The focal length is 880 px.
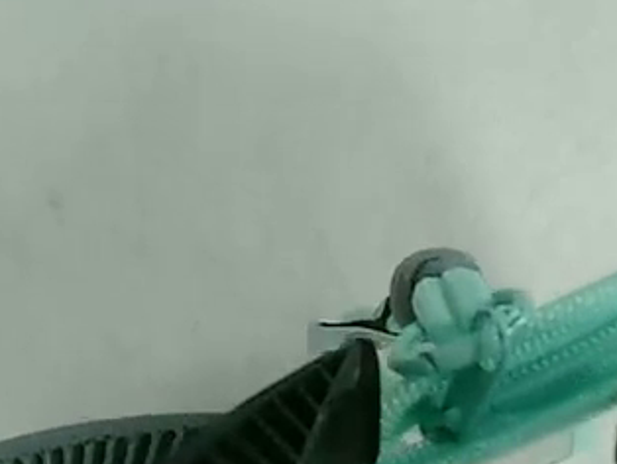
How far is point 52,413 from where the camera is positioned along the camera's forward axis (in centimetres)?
34.2

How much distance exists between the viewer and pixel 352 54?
14.06 inches

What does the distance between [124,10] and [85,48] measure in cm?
2.2

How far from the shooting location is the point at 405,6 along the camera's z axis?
1.177ft

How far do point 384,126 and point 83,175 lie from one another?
0.388 feet

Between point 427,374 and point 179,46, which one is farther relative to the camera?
point 179,46

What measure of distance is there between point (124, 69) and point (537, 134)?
16.6 centimetres

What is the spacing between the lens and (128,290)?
348 mm

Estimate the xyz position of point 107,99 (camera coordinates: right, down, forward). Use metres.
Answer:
(-0.079, -0.053, 0.365)

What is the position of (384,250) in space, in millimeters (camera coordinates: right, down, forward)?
(29, 7, 339)

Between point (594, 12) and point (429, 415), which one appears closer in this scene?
point (429, 415)

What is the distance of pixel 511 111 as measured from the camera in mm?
345

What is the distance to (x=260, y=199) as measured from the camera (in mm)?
349

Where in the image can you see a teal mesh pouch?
[570,329]

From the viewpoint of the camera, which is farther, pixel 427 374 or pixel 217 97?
pixel 217 97

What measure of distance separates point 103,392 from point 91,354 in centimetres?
1.5

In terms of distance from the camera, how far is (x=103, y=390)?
1.119ft

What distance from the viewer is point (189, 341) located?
0.341 metres
